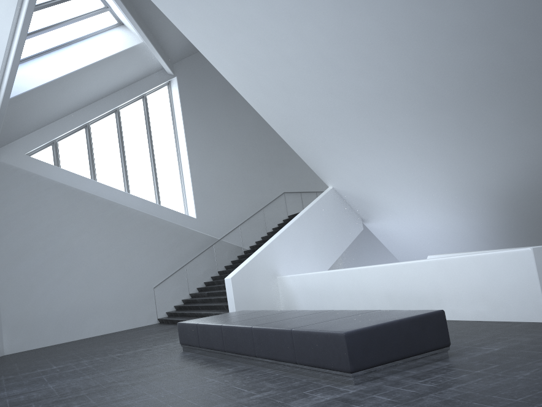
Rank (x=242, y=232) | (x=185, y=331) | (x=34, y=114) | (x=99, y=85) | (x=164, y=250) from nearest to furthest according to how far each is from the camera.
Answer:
(x=185, y=331), (x=34, y=114), (x=99, y=85), (x=164, y=250), (x=242, y=232)

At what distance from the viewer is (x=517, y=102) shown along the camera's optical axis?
929cm

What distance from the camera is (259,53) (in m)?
12.8

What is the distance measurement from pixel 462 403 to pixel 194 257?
17021 mm

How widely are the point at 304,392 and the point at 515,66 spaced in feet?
19.8

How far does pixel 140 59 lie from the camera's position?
19.7m

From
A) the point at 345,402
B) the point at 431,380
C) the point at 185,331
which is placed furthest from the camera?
the point at 185,331

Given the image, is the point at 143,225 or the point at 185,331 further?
the point at 143,225

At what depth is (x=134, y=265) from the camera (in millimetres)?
19177

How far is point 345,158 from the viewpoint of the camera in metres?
15.5

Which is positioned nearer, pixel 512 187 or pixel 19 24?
pixel 512 187

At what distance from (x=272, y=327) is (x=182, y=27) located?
367 inches

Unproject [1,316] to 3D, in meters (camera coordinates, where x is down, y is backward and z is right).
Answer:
(3.33, -15.87, -7.96)

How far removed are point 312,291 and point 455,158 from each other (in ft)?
15.0

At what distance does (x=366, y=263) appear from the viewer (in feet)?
83.7

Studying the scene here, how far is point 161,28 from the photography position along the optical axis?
63.6 ft

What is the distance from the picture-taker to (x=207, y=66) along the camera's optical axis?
922 inches

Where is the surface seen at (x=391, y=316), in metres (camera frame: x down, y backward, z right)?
(1.38, -6.68, 1.47)

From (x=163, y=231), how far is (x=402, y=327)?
15102mm

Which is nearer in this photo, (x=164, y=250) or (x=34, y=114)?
(x=34, y=114)

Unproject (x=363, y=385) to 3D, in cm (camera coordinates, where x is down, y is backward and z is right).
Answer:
(193, -580, 98)

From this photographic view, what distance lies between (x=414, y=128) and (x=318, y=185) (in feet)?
49.6

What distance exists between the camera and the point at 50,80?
53.9ft
